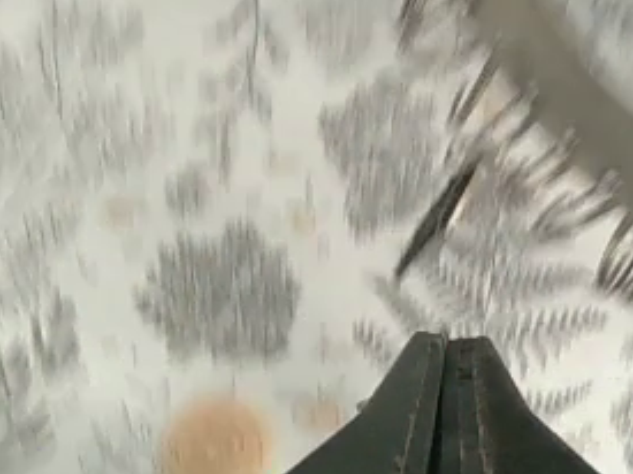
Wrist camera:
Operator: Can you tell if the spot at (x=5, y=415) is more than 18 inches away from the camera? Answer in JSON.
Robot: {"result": false}
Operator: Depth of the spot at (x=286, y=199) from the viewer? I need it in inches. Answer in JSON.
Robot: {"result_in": 14.8}
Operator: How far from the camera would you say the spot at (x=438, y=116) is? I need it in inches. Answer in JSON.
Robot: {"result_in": 15.4}
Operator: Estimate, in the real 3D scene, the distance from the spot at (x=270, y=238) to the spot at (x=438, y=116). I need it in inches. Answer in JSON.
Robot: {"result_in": 3.6}
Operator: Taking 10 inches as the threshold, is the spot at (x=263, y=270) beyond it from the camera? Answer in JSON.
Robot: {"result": true}
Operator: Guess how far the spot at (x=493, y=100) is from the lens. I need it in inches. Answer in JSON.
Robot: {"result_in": 15.5}
